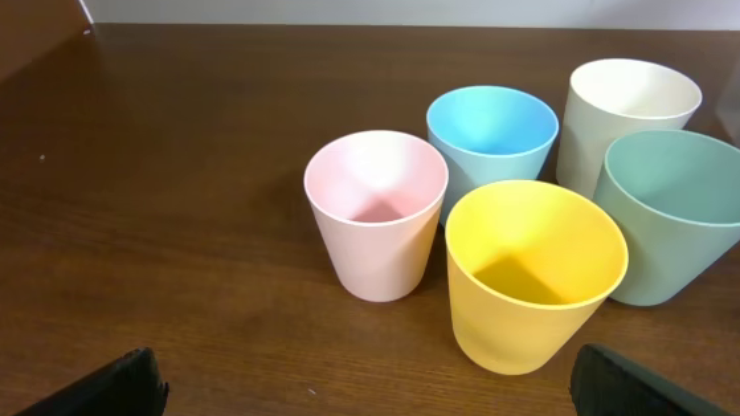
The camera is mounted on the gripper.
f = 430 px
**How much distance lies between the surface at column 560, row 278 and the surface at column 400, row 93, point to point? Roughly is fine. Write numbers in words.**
Twenty-eight centimetres

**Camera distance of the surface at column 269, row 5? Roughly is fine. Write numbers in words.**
Sixty centimetres

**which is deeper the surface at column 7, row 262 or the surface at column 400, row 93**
The surface at column 400, row 93

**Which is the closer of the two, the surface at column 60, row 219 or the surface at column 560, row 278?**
The surface at column 560, row 278

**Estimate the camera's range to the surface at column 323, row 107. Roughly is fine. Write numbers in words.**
Forty-four centimetres

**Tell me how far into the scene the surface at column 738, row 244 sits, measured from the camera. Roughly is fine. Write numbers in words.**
Twenty-eight centimetres

